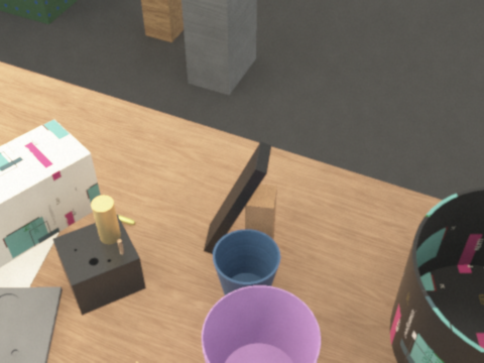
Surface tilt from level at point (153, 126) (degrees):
0 degrees
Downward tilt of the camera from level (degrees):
47 degrees
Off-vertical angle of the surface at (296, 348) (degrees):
15 degrees
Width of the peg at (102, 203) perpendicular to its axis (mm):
29 millimeters
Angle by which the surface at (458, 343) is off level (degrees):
89 degrees
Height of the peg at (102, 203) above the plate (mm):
69 millimeters
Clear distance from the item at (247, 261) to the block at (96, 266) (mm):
99 millimeters
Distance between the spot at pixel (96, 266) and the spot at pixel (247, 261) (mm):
211 millimeters
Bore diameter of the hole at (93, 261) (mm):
13 millimeters
